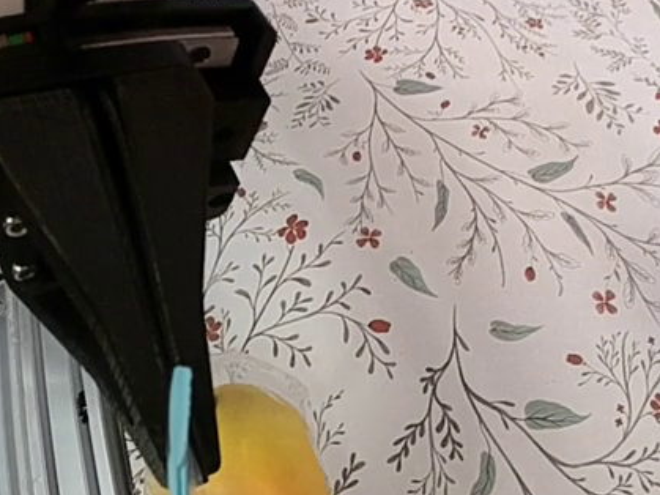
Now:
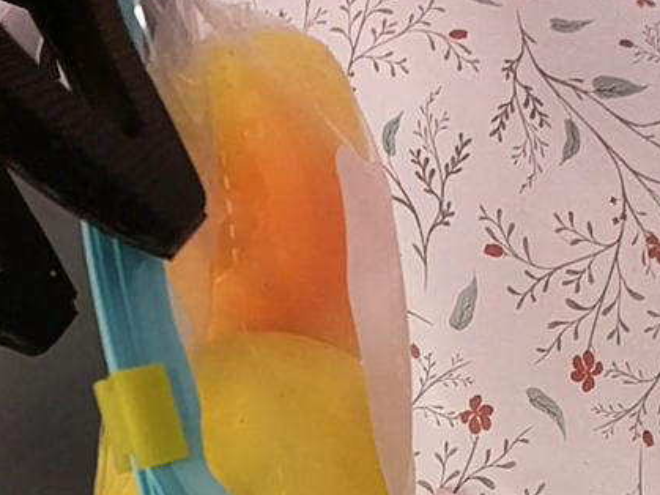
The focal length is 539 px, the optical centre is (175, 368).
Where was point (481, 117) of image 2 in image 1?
[382, 436]
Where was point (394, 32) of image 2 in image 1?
[306, 310]
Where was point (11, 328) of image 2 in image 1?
moved
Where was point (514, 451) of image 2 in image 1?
out of view
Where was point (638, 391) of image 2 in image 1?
out of view
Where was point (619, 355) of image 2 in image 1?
out of view
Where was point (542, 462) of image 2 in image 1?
out of view
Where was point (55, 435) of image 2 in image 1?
out of view
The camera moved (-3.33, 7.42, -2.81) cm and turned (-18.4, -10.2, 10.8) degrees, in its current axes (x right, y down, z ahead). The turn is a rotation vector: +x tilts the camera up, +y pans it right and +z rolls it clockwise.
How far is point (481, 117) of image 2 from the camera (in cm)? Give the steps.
Same point in image 1: (382, 436)
Lens distortion: too large to triangulate
Depth ≈ 23.9 cm
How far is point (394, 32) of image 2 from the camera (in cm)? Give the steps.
Same point in image 1: (306, 310)
Lens distortion: too large to triangulate
Depth ≈ 26.6 cm
